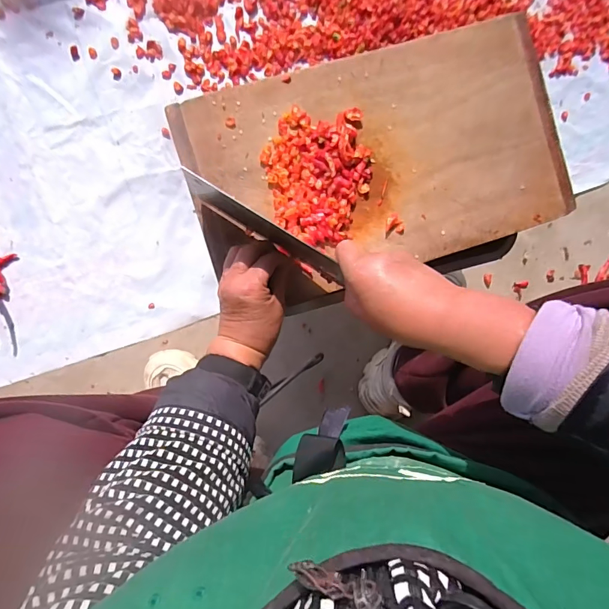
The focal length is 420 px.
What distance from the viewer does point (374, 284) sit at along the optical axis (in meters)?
0.332

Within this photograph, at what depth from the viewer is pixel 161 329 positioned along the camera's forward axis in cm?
69.5

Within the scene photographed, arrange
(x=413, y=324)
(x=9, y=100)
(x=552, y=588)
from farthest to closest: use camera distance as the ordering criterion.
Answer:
1. (x=9, y=100)
2. (x=413, y=324)
3. (x=552, y=588)

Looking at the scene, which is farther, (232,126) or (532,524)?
(232,126)

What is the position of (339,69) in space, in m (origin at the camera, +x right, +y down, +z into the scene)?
(0.039, -0.262, 0.471)

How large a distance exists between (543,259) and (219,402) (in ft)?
2.275

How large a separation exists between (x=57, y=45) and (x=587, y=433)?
86.2 centimetres

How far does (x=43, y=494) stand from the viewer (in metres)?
0.315

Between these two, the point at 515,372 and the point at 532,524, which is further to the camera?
the point at 515,372

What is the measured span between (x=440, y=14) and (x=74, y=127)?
2.160ft

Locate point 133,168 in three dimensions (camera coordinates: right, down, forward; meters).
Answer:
(-0.281, -0.224, 0.689)

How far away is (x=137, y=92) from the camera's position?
27.02 inches

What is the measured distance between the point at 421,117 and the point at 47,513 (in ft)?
1.726

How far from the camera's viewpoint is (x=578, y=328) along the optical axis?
0.265m

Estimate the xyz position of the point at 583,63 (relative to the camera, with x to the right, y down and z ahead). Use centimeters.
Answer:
(52.6, -45.4, 79.6)

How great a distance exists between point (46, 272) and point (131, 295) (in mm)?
138

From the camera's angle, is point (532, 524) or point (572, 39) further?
point (572, 39)

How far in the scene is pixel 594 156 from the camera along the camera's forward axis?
791 millimetres

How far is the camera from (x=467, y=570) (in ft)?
0.442

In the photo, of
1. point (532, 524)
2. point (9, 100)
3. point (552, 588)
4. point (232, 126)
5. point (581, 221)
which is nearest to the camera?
point (552, 588)

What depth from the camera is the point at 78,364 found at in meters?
0.682

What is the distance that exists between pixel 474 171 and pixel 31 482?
1.739 ft

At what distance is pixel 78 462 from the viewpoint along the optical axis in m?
0.334
